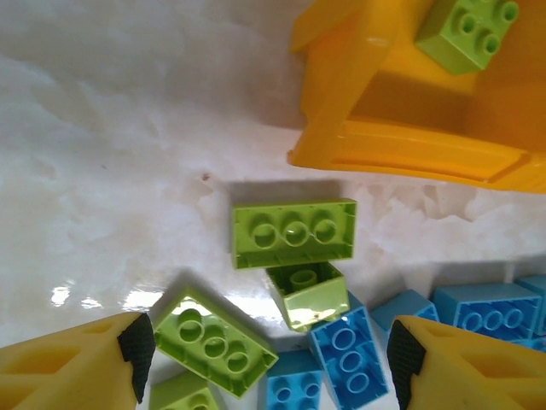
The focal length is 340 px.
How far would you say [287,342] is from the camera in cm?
19.5

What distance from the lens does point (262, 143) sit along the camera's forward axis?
0.544 ft

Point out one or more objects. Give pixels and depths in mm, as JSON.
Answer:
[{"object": "long lime brick", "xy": [294, 233], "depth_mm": 171}]

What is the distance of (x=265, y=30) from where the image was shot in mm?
154

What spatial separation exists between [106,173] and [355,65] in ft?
0.379

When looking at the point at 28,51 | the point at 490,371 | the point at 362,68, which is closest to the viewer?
the point at 490,371

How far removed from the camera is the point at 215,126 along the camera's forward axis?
0.158 m

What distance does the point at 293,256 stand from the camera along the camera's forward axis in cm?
17.2

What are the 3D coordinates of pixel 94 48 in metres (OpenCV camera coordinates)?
(-0.072, -0.067, 0.139)

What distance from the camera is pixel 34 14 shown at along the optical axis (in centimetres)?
13.1

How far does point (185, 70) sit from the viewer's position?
0.491 feet

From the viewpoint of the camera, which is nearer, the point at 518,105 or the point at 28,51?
the point at 28,51

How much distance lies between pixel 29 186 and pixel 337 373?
0.183 m

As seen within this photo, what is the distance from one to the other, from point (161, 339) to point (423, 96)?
18.5 centimetres

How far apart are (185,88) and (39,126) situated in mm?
63

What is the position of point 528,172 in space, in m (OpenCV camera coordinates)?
(0.122, -0.016, 0.155)

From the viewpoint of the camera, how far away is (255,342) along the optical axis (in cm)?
17.4

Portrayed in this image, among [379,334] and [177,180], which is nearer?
[177,180]
